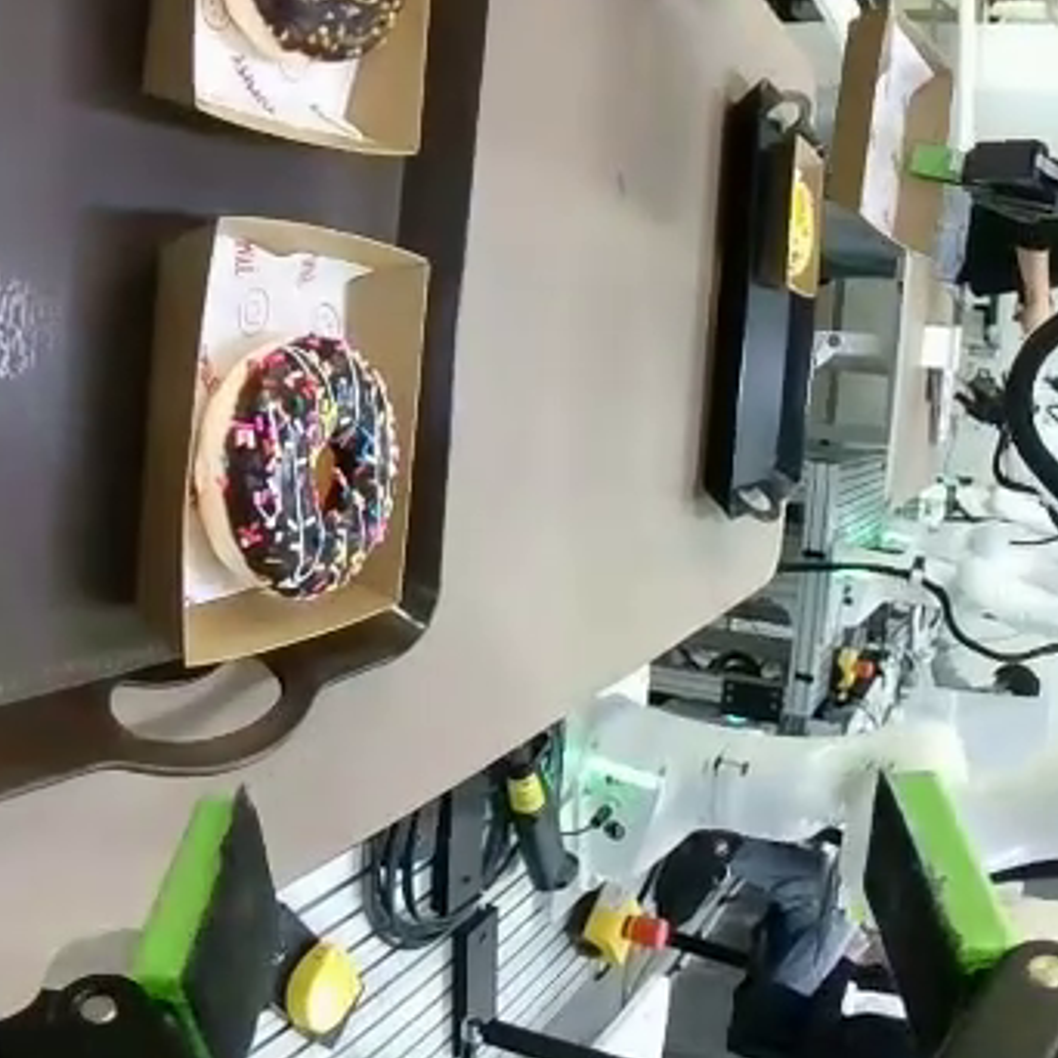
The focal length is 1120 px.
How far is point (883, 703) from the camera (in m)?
3.076
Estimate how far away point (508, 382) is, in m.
0.604
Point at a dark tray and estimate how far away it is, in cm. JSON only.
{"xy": [44, 180], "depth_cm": 30.5}
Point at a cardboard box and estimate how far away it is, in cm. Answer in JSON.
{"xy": [184, 51], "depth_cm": 30.8}
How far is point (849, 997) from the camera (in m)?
3.073
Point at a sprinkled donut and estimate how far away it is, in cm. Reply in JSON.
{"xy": [298, 447], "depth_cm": 37.8}
